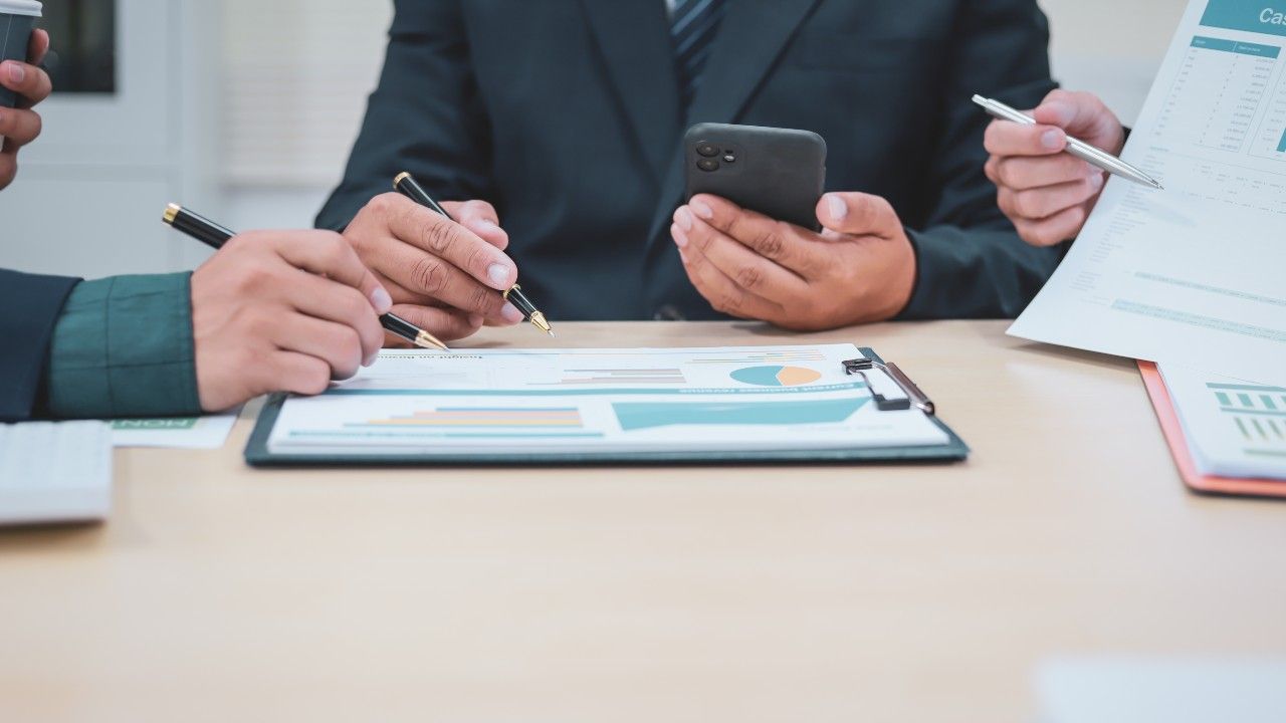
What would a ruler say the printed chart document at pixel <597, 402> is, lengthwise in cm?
Around 28.2 cm long.

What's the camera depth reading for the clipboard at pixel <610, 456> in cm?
The clipboard at pixel <610, 456> sits about 69.0 cm away.

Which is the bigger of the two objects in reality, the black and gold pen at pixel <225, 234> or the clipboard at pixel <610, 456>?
The clipboard, at its longest.

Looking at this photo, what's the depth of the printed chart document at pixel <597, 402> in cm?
About 74.9 cm from the camera.

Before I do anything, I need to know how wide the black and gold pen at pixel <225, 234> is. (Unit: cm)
Looks like 0.9 cm.

